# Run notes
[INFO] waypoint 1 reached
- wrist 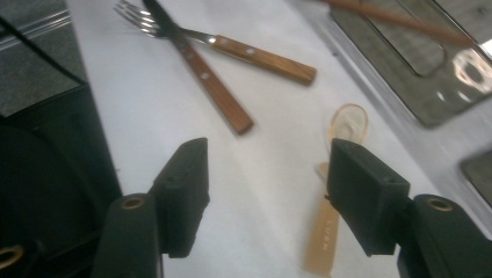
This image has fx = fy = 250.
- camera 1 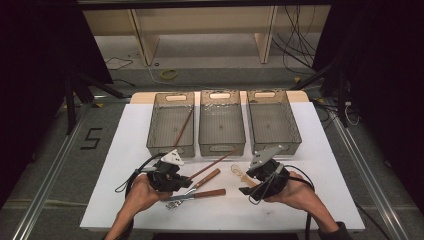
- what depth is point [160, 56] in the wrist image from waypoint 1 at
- 9.5 inches
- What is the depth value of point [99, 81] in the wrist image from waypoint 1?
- 9.3 inches
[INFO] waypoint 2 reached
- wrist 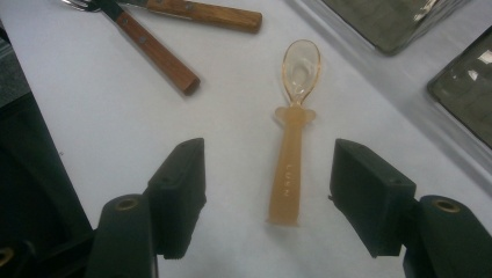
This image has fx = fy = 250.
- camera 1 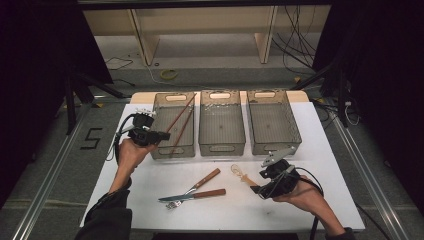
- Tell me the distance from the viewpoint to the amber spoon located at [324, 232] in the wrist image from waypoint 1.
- 6.7 inches
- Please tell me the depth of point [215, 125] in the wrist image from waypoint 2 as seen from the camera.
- 7.3 inches
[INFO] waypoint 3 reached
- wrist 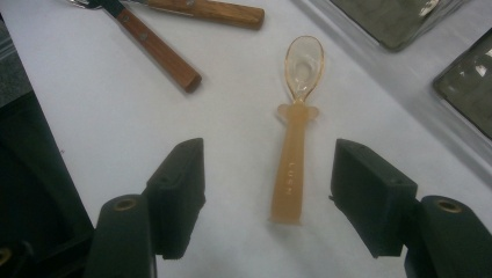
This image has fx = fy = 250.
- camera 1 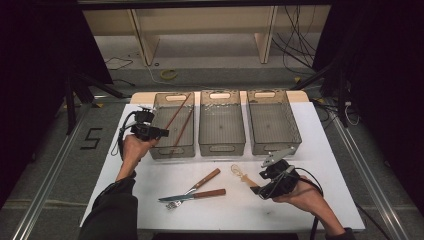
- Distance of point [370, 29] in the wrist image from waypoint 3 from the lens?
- 7.3 inches
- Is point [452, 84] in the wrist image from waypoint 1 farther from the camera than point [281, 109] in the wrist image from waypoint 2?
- yep
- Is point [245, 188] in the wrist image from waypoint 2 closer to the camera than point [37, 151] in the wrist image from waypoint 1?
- yep
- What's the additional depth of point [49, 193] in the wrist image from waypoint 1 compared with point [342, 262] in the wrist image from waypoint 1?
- 2.2 inches
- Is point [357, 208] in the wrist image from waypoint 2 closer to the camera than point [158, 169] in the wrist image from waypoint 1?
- yep
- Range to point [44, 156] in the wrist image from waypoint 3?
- 9.4 inches
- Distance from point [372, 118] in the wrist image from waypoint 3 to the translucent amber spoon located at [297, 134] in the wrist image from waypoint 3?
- 2.2 inches
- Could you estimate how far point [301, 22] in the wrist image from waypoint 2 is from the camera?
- 8.2 inches
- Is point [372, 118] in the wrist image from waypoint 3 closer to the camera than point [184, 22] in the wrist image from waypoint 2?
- yep
